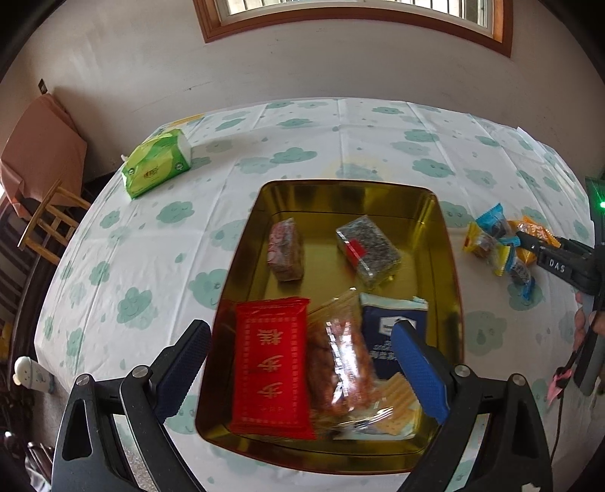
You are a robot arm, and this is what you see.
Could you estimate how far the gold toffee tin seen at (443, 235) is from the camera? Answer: 17.3cm
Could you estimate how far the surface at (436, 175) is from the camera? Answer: 27.7cm
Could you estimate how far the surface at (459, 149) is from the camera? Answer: 30.9cm
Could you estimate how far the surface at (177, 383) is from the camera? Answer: 7.1cm
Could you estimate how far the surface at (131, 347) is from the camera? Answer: 19.9cm
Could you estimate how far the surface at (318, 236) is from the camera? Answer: 24.3cm
